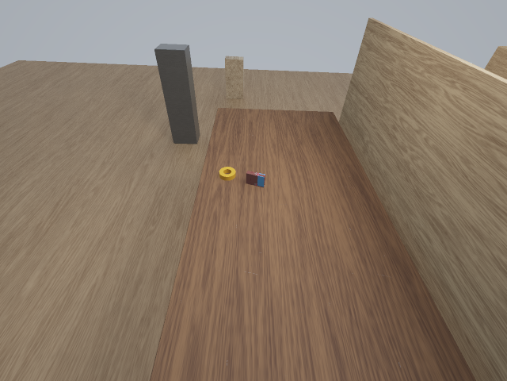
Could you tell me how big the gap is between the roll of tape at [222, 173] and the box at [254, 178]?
2.1 inches.
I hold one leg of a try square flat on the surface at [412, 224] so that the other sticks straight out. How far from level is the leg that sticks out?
0 deg.
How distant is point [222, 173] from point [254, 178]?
5.2 inches.
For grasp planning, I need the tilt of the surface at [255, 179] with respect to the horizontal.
89 deg.
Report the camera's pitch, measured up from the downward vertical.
48 deg.
